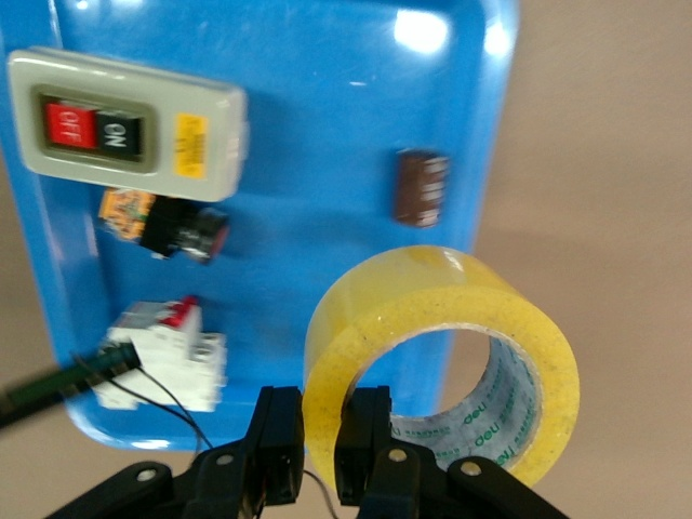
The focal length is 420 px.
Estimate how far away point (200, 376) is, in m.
0.284
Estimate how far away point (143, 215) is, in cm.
24.1
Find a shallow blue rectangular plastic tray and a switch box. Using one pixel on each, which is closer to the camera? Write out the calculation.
Shallow blue rectangular plastic tray: at (351, 81), depth ≈ 24.1 cm
Switch box: at (102, 121), depth ≈ 19.4 cm
Depths: 19.4 < 24.1
Closer: switch box
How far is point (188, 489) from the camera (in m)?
0.096
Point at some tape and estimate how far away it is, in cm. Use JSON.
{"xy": [407, 292], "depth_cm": 12.2}
